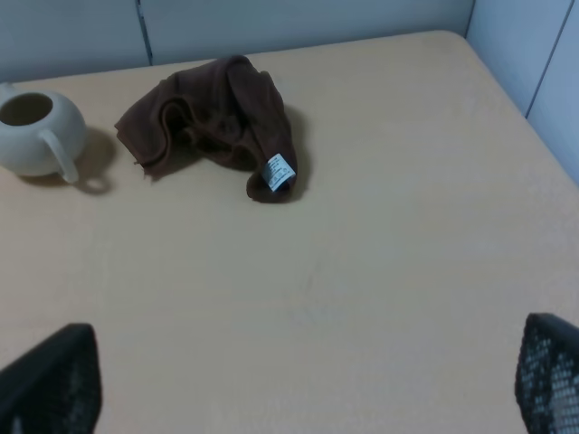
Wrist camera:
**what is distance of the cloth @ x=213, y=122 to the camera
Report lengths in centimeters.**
The camera sees the cloth @ x=213, y=122 at a depth of 52.3 cm.

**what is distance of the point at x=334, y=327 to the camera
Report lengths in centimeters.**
The camera sees the point at x=334, y=327 at a depth of 42.3 cm.

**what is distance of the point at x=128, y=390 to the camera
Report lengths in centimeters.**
The camera sees the point at x=128, y=390 at a depth of 10.9 cm.

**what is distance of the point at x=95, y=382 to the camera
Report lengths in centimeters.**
The camera sees the point at x=95, y=382 at a depth of 9.3 cm.

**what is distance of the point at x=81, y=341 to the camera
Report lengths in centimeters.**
The camera sees the point at x=81, y=341 at a depth of 10.2 cm.

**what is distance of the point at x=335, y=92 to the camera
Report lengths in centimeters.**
The camera sees the point at x=335, y=92 at a depth of 61.6 cm.

